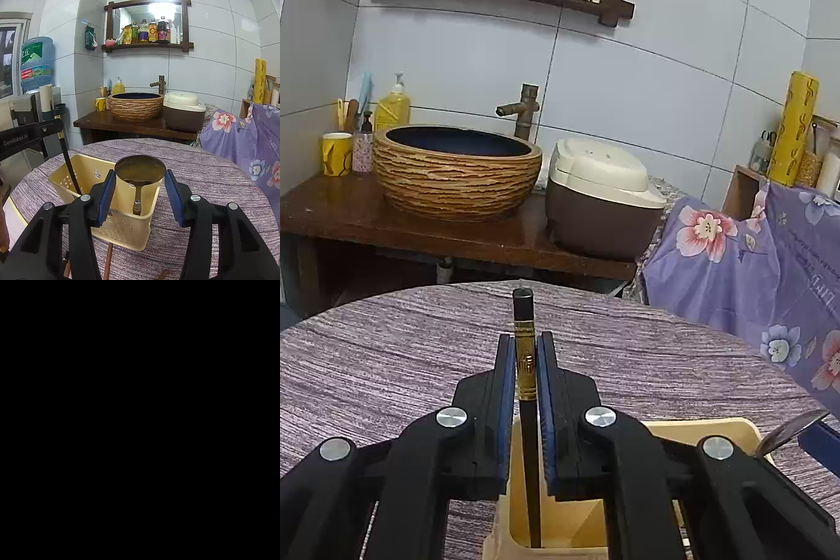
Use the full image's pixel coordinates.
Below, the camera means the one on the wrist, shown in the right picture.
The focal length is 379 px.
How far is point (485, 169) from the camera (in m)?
0.69
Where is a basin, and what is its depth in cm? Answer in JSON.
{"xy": [457, 170], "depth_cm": 67.1}
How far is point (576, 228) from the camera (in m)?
0.69
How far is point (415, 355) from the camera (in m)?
0.39
